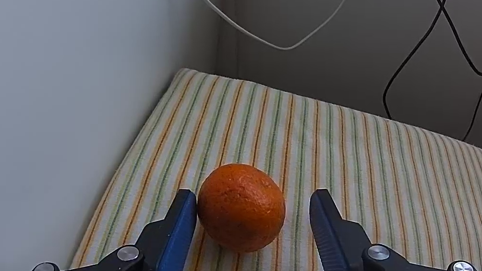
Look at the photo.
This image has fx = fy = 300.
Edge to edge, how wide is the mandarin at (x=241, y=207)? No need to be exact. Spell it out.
Four centimetres
